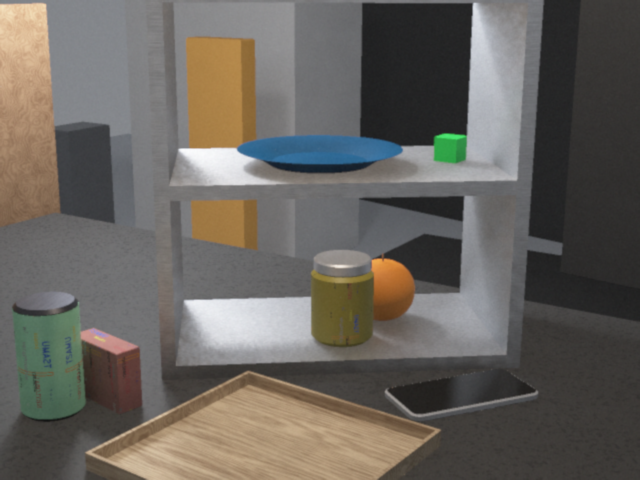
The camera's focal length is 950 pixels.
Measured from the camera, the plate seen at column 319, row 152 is 120.4 cm away.
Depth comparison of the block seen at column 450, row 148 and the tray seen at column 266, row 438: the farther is the block.
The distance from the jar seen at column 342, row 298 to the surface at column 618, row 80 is 39.6 cm.
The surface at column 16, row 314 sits 95.7 cm from the camera.
